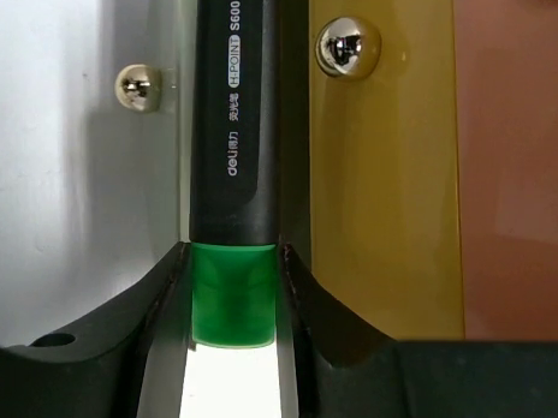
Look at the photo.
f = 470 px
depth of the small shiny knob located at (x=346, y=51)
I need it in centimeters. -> approx. 16 cm
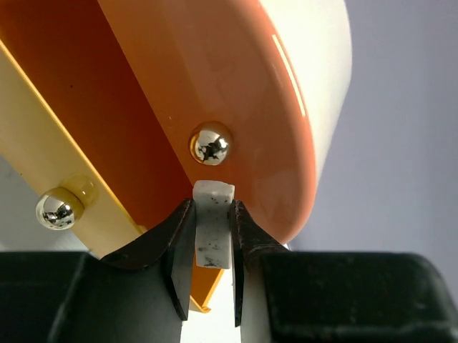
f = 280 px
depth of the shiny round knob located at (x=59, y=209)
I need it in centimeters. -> approx. 15 cm
